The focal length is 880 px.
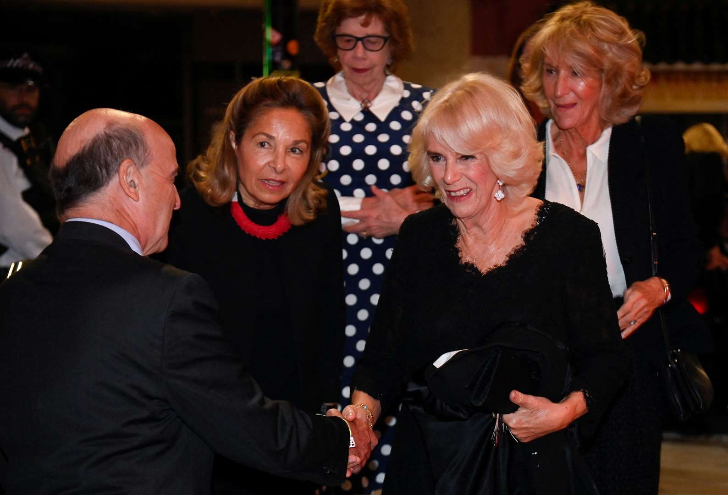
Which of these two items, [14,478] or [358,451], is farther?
[358,451]

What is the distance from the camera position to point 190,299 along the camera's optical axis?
1.99m

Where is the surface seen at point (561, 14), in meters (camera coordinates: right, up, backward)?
(0.74, 0.87, -3.28)

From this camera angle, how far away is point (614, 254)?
307cm

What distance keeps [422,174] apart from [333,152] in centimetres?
105

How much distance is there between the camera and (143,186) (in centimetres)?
213

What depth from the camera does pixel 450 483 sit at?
7.70 feet

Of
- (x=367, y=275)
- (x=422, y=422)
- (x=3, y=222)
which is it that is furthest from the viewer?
(x=3, y=222)

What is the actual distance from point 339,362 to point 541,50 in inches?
55.1

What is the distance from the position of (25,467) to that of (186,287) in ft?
1.72

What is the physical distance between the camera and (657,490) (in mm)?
2918

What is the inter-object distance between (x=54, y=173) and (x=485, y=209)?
124 centimetres

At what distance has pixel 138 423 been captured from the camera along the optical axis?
76.9 inches

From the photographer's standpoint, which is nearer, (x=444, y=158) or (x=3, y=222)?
(x=444, y=158)

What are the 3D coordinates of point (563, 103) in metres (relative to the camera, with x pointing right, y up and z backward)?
(0.73, 0.53, -3.20)

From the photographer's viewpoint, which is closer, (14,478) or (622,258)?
(14,478)

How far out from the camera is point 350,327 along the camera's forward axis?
3.77 m

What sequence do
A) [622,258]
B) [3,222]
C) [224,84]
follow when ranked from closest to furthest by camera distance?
[622,258] → [3,222] → [224,84]

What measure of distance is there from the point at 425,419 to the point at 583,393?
447mm

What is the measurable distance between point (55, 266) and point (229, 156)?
1.22 metres

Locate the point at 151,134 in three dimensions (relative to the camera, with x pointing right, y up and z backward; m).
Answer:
(-0.52, 0.28, -2.16)

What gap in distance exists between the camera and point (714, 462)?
5.88 meters

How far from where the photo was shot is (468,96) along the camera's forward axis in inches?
101
